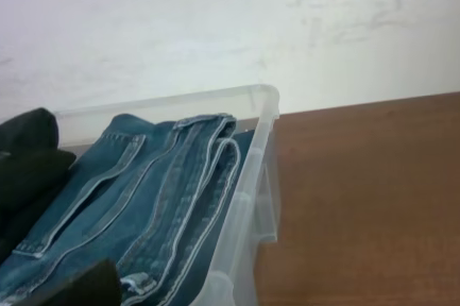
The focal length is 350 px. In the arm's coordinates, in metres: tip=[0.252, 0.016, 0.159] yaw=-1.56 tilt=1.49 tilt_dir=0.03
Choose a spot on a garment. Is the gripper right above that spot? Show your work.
Garment: pixel (5, 163)
Going straight down, the gripper lands: below the picture
Gap right in the picture ≈ -0.246 m
Gap up in the picture ≈ 0.180 m
Picture right, in the arm's axes = (cos(yaw), sin(yaw)) = (cos(-1.56), sin(-1.56)) = (0.011, -1.000)
Picture up, in the arm's axes = (-sin(yaw), cos(yaw)) = (1.000, 0.011)
Move = gap right × picture right + gap up × picture up = -0.246 × (0.011, -1.000) + 0.180 × (1.000, 0.011) = (0.177, 0.248) m
Target = tip + move = (0.252, 0.016) + (0.177, 0.248) = (0.429, 0.264) m
Length of the move = √(0.177² + 0.248²) = 0.305 m
Lined up (within 0.02 m)? 0.305 ≥ 0.02, so no
